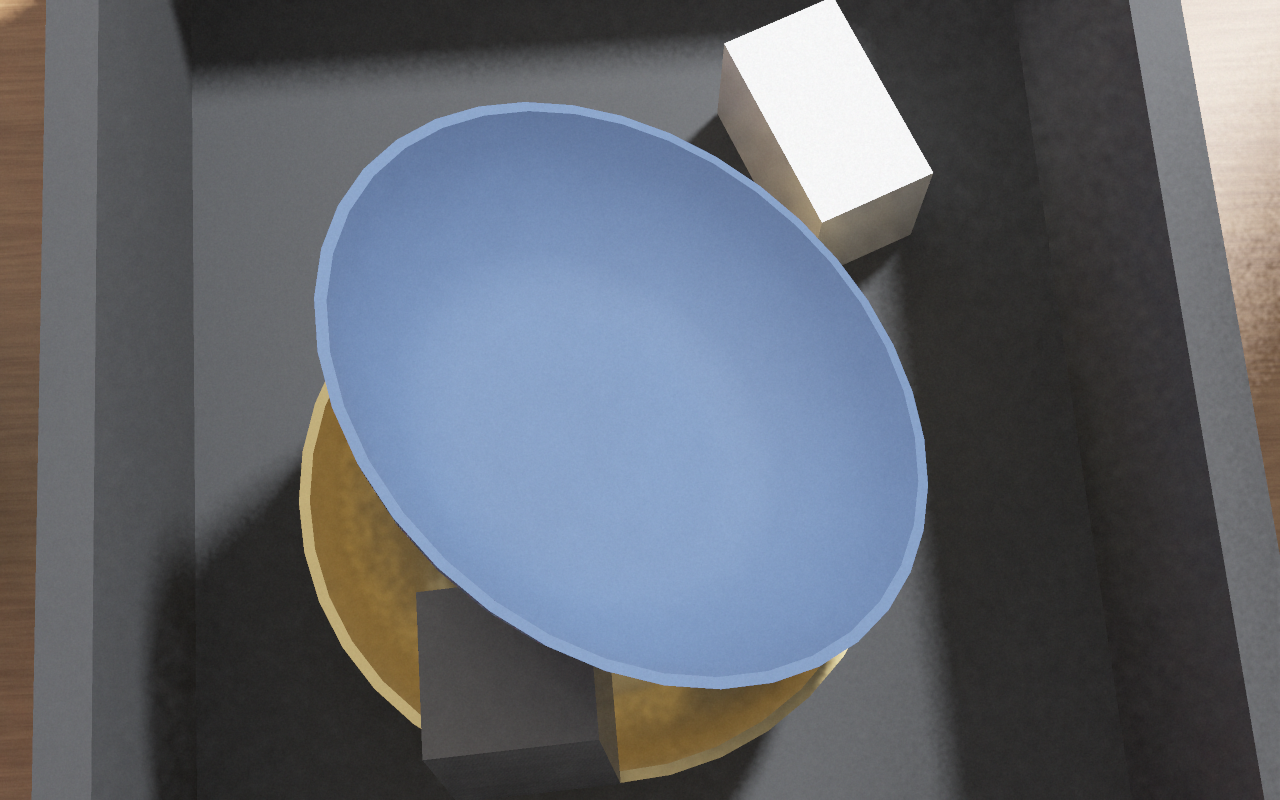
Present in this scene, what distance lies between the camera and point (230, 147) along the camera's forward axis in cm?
62.8

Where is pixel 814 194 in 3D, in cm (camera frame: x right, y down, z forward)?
(5.2, -6.1, 57.3)

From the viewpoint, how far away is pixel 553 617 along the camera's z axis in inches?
17.97

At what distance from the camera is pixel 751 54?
0.59 meters

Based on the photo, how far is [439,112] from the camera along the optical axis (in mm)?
632

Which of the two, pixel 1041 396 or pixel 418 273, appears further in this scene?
pixel 1041 396

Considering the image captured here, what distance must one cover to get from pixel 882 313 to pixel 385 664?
0.636 ft

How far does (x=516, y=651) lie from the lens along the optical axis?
47.8cm

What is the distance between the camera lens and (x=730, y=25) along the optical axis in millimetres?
643

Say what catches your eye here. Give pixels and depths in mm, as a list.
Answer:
- cube [507,706]: 472 mm

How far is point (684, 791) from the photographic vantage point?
567 millimetres

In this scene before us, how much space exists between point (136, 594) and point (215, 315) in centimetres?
12.8

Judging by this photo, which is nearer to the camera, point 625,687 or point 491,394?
point 491,394

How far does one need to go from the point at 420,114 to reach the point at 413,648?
0.597ft

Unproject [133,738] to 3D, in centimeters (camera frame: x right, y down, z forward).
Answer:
(-12.9, 8.6, 49.5)

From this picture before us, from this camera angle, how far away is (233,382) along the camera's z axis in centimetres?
60.4

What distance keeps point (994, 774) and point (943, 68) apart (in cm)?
23.0

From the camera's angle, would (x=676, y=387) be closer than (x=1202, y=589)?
No
